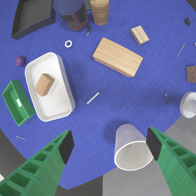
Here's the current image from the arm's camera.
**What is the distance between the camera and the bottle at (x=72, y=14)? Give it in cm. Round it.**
16 cm

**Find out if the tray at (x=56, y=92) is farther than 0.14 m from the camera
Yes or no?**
Yes

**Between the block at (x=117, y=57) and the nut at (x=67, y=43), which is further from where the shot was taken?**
The nut

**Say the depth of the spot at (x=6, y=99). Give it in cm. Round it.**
27 cm

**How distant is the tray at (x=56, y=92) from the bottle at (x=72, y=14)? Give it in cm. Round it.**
20 cm

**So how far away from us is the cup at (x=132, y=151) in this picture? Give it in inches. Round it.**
10 in

